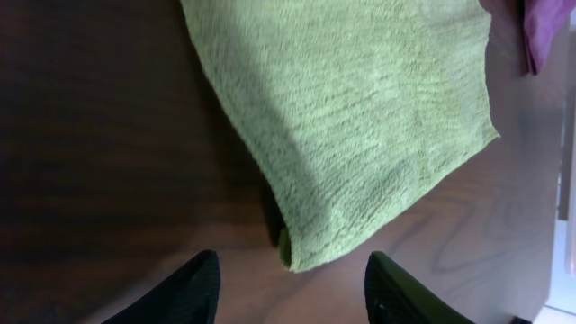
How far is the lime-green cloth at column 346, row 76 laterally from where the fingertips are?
right 3.1 cm
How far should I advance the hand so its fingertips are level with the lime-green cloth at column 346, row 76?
about 8.8 cm
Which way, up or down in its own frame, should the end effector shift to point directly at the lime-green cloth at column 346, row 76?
up
